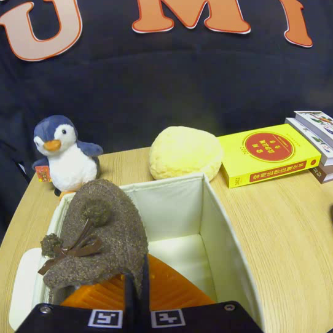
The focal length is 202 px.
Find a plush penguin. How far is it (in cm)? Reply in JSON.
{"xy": [64, 155], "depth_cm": 42.3}
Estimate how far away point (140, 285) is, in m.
0.098
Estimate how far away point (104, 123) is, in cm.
65.1
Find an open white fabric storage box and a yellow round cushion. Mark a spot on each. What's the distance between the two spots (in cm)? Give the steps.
Open white fabric storage box: pixel (218, 234), depth ≈ 20.8 cm
Yellow round cushion: pixel (185, 152), depth ≈ 38.2 cm
Gap across the image ≈ 12.8 cm
Depth gap = 38.2 - 20.8 = 17.4 cm
Distance = sqrt(gap across the image^2 + depth gap^2) = sqrt(12.8^2 + 17.4^2) = 21.6 cm
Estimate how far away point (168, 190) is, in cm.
24.9
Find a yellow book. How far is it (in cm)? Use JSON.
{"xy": [268, 155], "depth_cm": 41.4}
